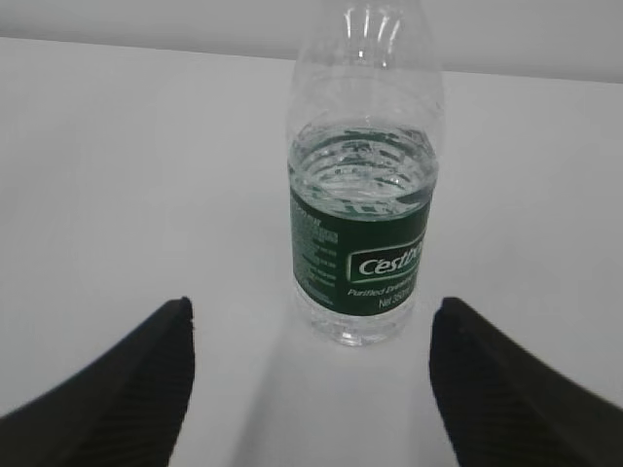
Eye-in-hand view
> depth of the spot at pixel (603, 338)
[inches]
8.8 in
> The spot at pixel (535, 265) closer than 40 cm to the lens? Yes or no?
Yes
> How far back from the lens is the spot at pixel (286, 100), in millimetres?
421 mm
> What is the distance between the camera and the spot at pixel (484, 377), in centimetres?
9.0 cm
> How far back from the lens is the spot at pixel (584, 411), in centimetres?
7.2 cm
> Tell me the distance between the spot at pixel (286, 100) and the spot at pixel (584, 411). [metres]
0.378 m
